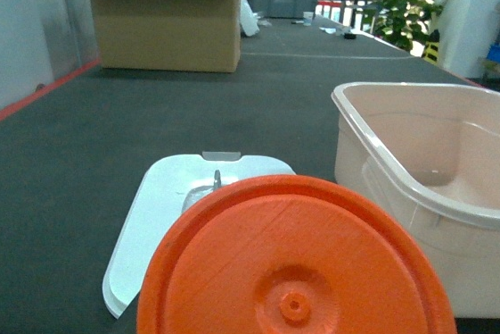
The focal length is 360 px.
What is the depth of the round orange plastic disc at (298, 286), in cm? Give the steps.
True size ~ 5.3 cm
Edges: (143, 286), (440, 286)
Apparent size = 440 - 143 = 297 px
Depth = focal length * true size / apparent size = 360 * 5.3 / 297 = 6.4 cm
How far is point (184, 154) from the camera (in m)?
0.67
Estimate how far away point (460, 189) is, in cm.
52.8
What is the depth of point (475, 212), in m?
0.24
